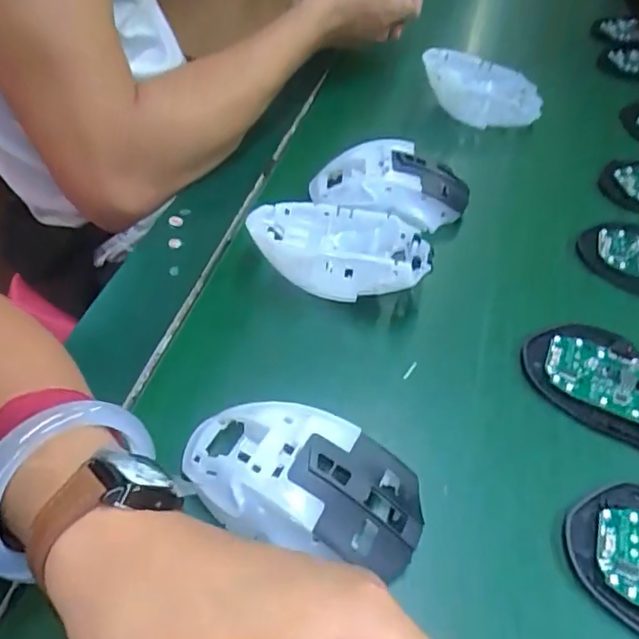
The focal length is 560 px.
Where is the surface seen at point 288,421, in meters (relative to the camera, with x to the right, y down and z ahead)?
(-0.015, 0.049, 0.268)

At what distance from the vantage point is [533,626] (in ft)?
0.810

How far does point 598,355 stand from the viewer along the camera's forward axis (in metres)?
0.336

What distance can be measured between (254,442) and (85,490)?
0.106 metres

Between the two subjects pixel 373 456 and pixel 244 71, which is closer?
pixel 373 456

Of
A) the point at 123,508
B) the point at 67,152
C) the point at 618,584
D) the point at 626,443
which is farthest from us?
the point at 67,152

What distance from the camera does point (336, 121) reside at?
560mm

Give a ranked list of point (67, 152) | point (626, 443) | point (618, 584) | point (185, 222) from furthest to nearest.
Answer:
point (185, 222) > point (67, 152) > point (626, 443) > point (618, 584)

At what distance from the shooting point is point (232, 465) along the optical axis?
255 millimetres

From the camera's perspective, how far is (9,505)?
187 millimetres

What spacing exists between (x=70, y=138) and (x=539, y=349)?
0.324m

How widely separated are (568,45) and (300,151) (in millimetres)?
590

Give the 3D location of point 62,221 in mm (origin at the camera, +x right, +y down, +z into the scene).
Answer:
(-263, -100, 574)

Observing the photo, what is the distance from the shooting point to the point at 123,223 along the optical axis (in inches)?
15.99

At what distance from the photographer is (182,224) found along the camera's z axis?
396mm

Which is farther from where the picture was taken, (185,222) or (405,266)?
(185,222)

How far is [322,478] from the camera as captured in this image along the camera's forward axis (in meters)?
0.247

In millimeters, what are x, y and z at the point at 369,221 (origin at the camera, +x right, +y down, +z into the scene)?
(34, -66, 379)

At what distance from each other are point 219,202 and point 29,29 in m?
0.156

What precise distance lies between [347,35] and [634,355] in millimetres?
369

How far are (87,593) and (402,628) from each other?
0.082 meters

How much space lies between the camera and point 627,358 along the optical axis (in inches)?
13.17

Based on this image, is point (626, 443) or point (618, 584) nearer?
point (618, 584)
